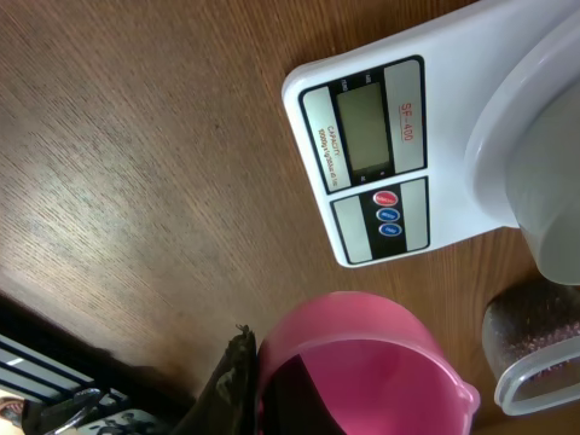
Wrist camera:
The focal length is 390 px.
how far is the surface at (566, 54) from the pink scoop near (366, 357) in real life
(in cm)
=> The distance is about 15.4 centimeters.
Work out how far the surface at (400, 106) is from the camera's viewpoint. (in cm)
=> Estimated at 18.7 centimeters.
From where this photo was taken, how far away is the pink scoop near (366, 357)? (in cm)
=> About 9.8 centimeters.
Along the viewing direction, how far away is the scale near (366, 157)? (in cm)
=> Depth: 20.8 centimeters.
Depth reading at the surface at (302, 382)? (in cm)
=> I'd say 7.0 centimeters.
For this image, determine the depth of the surface at (244, 69). (in cm)
=> The camera is 17.9 centimeters from the surface at (244, 69).
From the scale near (366, 157), how far is the surface at (284, 209)? (in cm)
=> Looks like 6.4 centimeters.
